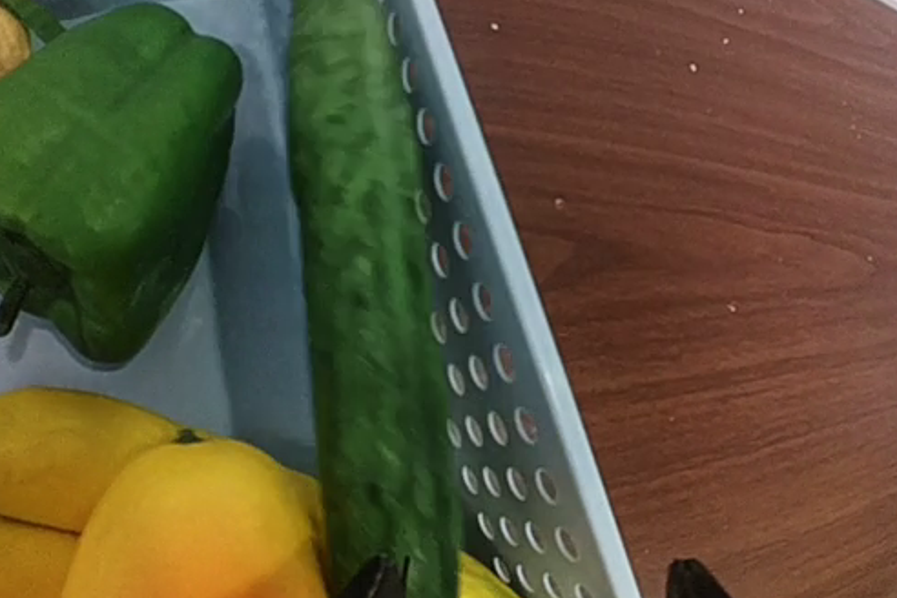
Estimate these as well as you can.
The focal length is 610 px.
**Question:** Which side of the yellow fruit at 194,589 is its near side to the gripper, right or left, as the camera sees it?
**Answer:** right

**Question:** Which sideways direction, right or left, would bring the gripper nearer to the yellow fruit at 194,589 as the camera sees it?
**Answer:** left

